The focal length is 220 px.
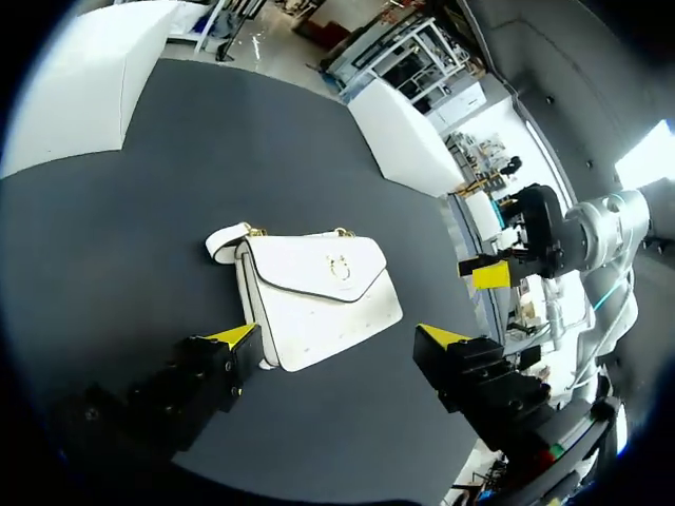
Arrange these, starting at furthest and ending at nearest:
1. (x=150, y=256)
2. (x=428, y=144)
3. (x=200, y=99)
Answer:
1. (x=428, y=144)
2. (x=200, y=99)
3. (x=150, y=256)

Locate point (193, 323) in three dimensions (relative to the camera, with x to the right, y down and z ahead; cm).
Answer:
(-14.5, 7.2, 18.3)

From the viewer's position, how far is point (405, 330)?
389 mm

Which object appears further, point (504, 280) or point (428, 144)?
point (428, 144)

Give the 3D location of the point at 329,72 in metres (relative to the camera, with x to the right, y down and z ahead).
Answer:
(-0.113, -2.701, 2.563)

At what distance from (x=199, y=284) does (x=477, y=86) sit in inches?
193.93

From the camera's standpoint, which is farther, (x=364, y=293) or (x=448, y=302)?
(x=448, y=302)

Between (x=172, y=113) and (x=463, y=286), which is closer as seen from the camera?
(x=172, y=113)

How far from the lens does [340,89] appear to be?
2681 millimetres

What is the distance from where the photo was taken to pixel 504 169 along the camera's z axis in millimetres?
3631

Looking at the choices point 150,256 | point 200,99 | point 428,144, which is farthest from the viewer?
point 428,144

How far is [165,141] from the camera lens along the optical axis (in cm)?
21.7

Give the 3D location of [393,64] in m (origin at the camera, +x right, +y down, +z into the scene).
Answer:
(0.810, -2.663, 2.274)

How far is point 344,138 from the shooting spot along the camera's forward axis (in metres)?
0.528

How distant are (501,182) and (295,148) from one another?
5109 millimetres

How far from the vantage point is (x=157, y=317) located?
159mm

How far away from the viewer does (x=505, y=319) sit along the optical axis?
1.069 m

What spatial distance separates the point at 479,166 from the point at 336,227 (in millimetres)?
5400

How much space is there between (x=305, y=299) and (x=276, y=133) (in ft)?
1.063

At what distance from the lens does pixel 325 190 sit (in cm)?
39.4

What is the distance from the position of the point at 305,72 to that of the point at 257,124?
3022 mm

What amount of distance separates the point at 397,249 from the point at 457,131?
5356mm

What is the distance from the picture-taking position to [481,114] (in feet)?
11.786
